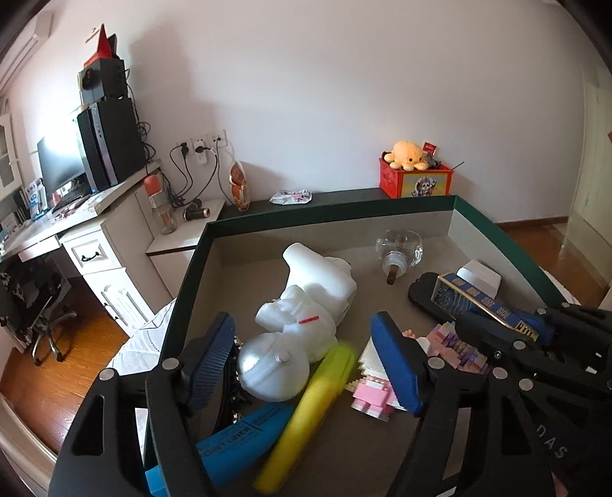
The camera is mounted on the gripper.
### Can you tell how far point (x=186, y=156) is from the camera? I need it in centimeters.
It's 98.3 cm away.

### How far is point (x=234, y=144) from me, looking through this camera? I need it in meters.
About 1.000 m from the camera.

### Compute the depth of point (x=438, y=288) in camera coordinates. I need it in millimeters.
Around 136 mm.

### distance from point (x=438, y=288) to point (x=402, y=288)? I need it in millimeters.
64 mm or so.

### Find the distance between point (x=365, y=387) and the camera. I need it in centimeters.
I'd estimate 11.5 cm.

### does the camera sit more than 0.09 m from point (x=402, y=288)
yes

